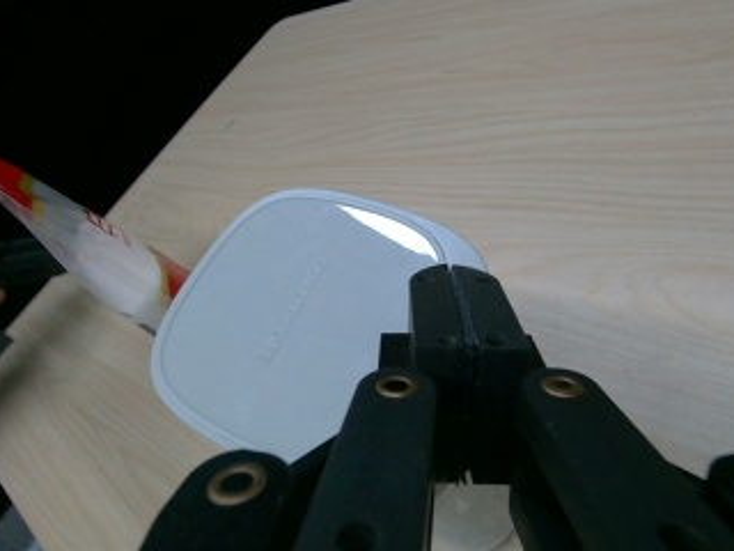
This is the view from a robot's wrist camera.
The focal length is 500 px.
Query: For this image, determine the depth of the spot at (485, 382). Use meters.
Result: 0.08 m
Query: Estimate how far from the lens the spot at (278, 99) is. Use meters.
Result: 0.54 m
Query: Check whether the distance from the camera to the spot at (423, 285) exceeds 0.06 m. True or false?
Result: True
Query: camera to the spot at (661, 143) distance pls
Use meters.
Result: 0.25 m
